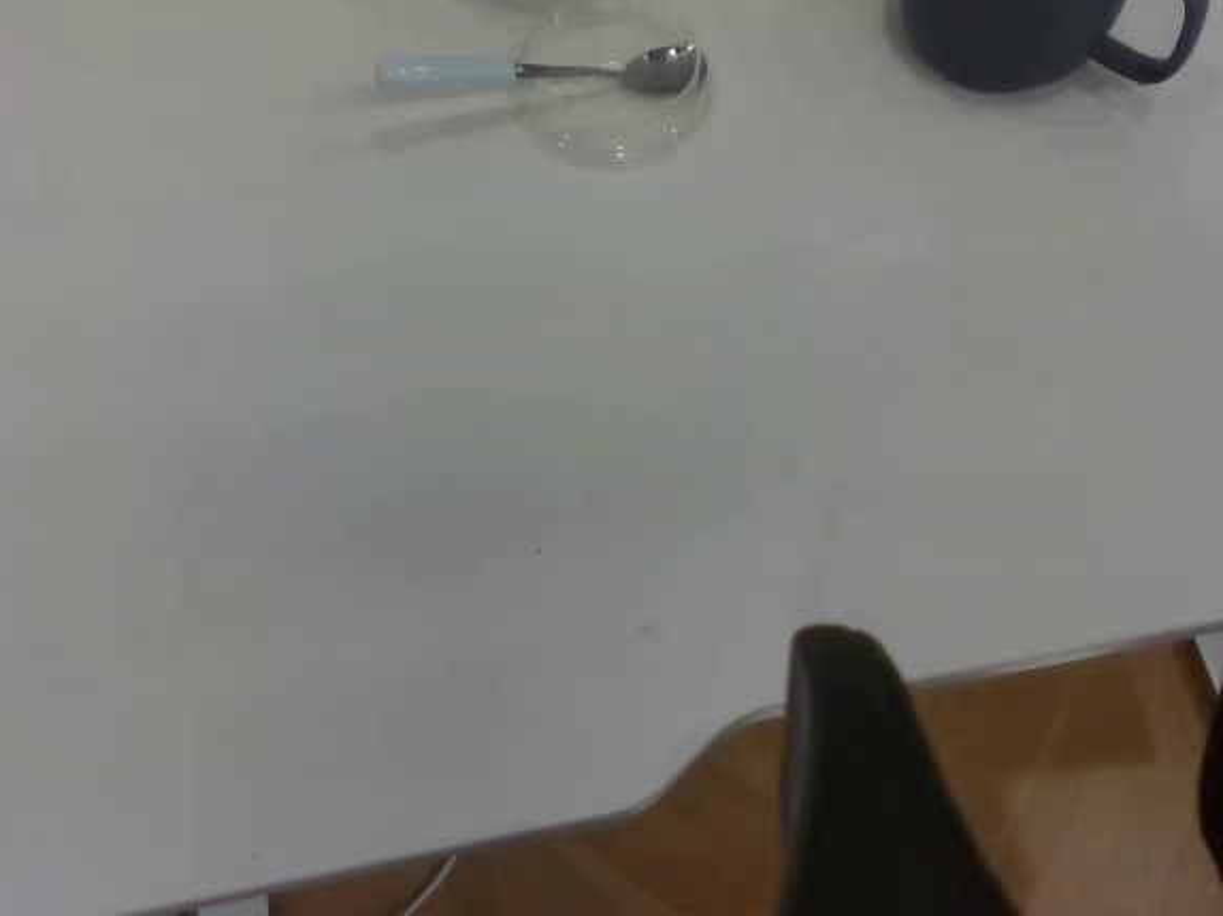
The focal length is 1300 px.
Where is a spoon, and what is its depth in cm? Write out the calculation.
Location: (661, 73)
Edge pixels: (378, 81), (706, 68)
Size in pixels = sqrt((706 - 378)**2 + (81 - 68)**2) = 328 px
Actual size ~ 14.8 cm
Depth = focal length * actual size / size in pixels = 1300 * 14.8 / 328 = 58.7 cm
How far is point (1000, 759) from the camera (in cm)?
130.0
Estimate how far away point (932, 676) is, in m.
0.477
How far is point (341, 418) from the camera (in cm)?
51.8
